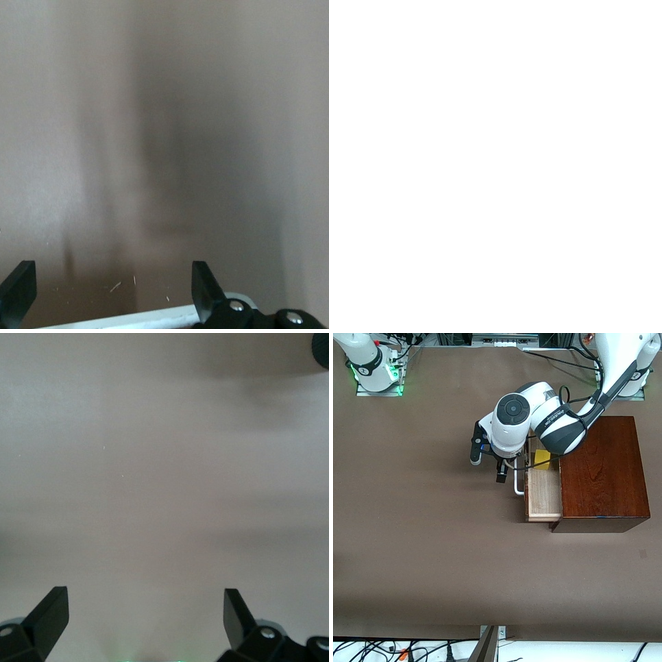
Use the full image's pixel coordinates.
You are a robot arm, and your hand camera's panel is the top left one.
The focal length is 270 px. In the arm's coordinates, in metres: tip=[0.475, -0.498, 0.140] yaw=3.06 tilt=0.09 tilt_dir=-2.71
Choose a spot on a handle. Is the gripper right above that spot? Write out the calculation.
Handle: at (136, 319)
Spot straight below the gripper: (112, 215)
Offset right in the picture ≈ 0.014 m
Offset up in the picture ≈ -0.041 m
Picture right, in the arm's axes = (cos(yaw), sin(yaw)) = (cos(3.06), sin(3.06)) = (-0.997, 0.082)
Picture up, in the arm's axes = (-sin(yaw), cos(yaw)) = (-0.082, -0.997)
Move = offset right × picture right + offset up × picture up = 0.014 × (-0.997, 0.082) + (-0.041) × (-0.082, -0.997) = (-0.011, 0.042) m
Target = tip + move = (0.475, -0.498) + (-0.011, 0.042) = (0.464, -0.456) m
Distance to move = √((-0.011)² + 0.042²) = 0.043 m
Lined up (within 0.02 m)? 0.043 ≥ 0.02, so no
